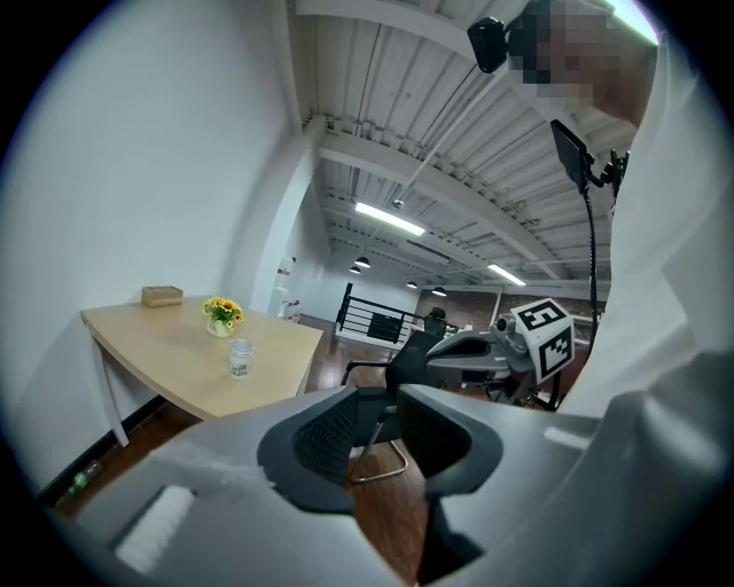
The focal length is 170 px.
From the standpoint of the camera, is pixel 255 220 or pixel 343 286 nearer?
pixel 255 220

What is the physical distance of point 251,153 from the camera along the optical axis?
37.16 inches

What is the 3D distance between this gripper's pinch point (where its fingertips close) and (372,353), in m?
3.358

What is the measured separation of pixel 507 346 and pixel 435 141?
7.102 feet

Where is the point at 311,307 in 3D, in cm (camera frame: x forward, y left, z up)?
(418.7, 148.9, -28.2)

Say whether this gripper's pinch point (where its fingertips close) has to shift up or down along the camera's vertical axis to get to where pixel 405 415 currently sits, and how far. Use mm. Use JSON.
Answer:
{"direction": "down", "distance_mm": 19}

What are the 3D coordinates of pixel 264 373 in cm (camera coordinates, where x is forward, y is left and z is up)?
(51.4, 36.8, -26.5)

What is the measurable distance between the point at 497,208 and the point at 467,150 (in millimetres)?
978

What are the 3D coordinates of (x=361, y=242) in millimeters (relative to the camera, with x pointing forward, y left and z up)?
(4193, 227, 1353)

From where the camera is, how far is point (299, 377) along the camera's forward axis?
57.5cm

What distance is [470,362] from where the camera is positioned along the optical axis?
180mm

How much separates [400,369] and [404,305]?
346.8 cm

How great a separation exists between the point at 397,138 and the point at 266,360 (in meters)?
2.315

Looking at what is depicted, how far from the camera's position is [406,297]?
452.1cm

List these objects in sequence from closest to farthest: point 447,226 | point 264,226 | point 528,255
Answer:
point 264,226, point 528,255, point 447,226

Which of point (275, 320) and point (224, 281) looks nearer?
point (275, 320)

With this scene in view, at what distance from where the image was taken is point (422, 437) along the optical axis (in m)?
0.077

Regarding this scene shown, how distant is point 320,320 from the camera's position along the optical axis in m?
4.304

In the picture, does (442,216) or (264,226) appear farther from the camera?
(442,216)

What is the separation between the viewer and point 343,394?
0.094 m

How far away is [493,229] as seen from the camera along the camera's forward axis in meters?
2.032

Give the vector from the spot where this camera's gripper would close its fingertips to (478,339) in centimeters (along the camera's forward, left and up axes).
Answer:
(10.9, -14.5, -0.8)

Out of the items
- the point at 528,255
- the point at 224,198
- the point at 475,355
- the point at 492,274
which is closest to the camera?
the point at 475,355

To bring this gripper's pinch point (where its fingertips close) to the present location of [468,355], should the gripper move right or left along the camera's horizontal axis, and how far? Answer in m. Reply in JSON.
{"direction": "right", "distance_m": 0.113}

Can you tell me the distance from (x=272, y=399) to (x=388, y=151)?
2388mm

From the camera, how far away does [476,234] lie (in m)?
2.890

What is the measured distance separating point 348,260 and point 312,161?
2.738 metres
